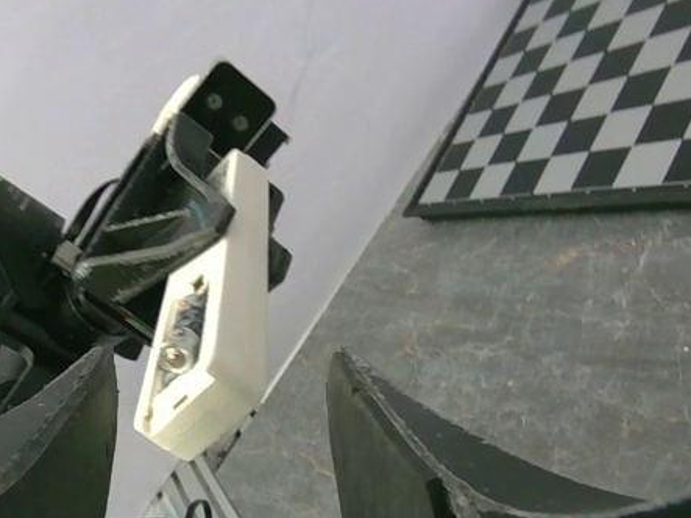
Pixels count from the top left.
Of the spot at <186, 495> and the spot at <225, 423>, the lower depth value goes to the spot at <225, 423>.
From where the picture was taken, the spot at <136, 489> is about 77.2 centimetres away.
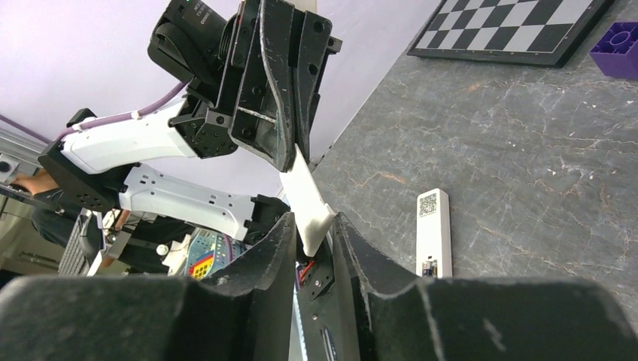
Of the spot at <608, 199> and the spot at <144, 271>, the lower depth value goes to the spot at <608, 199>.
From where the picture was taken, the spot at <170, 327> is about 3.2 centimetres away.
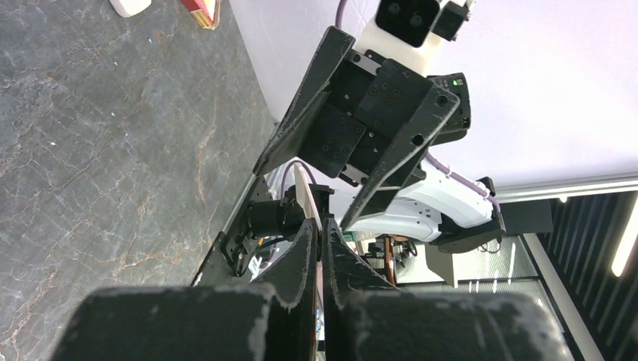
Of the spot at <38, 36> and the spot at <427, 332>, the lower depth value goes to the spot at <427, 332>.
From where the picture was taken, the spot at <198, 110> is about 47.5 centimetres away.
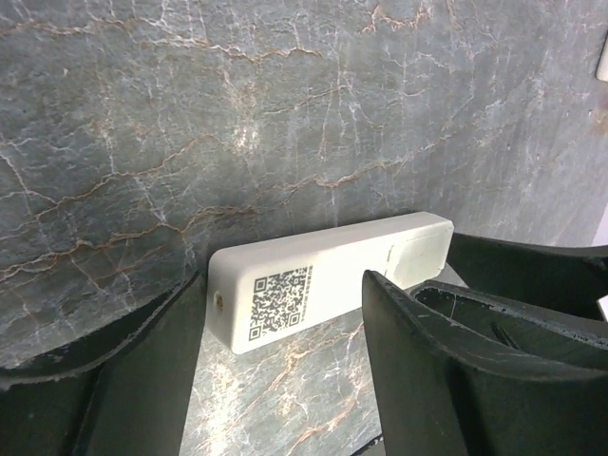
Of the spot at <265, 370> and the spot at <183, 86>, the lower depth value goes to the spot at <183, 86>.
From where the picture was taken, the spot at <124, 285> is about 13.0 centimetres away.
